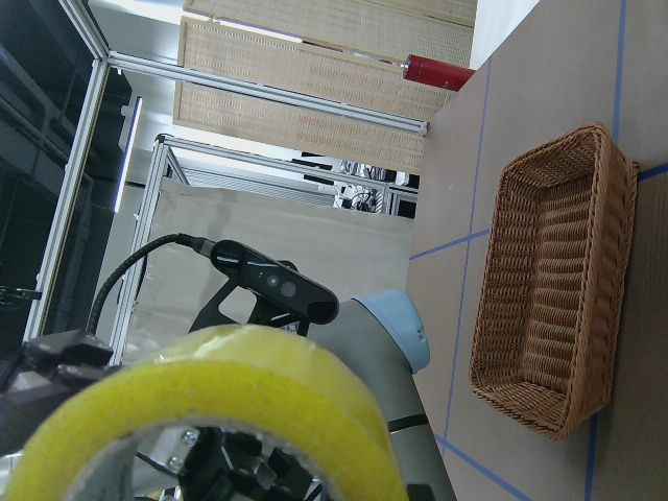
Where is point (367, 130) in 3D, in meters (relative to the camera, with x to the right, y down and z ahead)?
(0.124, -0.433, 1.769)

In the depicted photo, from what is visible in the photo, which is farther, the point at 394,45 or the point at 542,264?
the point at 394,45

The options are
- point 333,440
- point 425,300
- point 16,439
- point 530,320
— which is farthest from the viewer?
point 425,300

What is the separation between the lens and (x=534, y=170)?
65.1cm

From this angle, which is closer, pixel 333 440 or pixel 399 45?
pixel 333 440

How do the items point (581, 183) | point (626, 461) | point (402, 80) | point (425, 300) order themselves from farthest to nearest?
1. point (402, 80)
2. point (425, 300)
3. point (581, 183)
4. point (626, 461)

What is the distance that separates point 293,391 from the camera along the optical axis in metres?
0.098

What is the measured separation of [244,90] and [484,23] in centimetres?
70.0

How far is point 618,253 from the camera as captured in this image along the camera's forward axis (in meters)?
0.508

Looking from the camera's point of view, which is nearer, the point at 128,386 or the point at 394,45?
the point at 128,386

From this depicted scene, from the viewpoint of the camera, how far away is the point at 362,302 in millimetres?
427

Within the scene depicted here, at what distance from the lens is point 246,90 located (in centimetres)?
124.7

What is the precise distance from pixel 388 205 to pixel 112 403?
1.795m

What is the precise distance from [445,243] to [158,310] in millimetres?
1070

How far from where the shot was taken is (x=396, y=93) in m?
1.712

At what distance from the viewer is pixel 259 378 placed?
0.099 meters

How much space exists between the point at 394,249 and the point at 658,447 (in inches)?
53.48

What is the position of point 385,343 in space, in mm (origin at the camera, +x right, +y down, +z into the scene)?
(43, 80, 405)

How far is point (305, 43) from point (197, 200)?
66.7cm

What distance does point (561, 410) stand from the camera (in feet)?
1.707

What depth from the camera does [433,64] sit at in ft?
3.914

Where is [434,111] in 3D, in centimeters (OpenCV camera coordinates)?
(36.2, -49.7, 173.7)

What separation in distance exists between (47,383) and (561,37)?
2.701 ft
